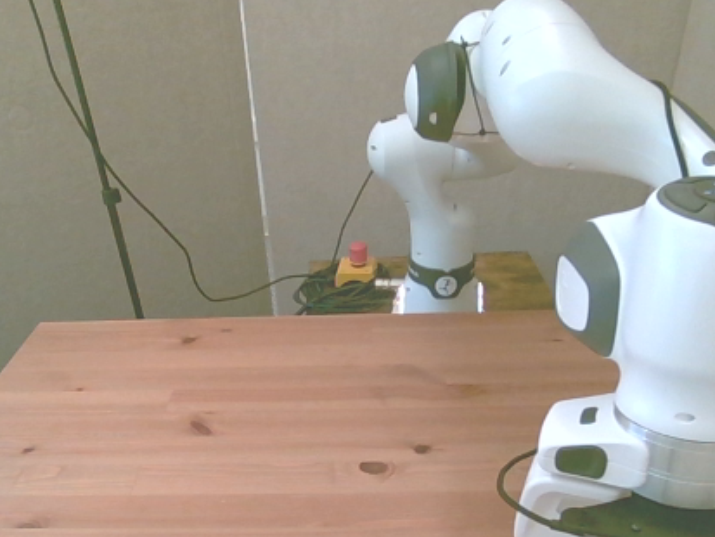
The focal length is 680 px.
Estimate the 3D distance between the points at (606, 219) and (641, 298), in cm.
9.0
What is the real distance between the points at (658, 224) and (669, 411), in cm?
10.4
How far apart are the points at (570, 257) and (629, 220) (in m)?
0.04
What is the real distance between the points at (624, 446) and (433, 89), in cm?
46.6
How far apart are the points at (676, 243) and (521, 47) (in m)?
0.31
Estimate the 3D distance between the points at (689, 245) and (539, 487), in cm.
18.4
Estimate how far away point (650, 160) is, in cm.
56.1
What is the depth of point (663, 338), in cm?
37.2
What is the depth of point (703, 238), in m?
0.35
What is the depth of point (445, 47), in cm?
70.7
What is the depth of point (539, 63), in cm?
56.7
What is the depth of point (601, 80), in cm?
55.2
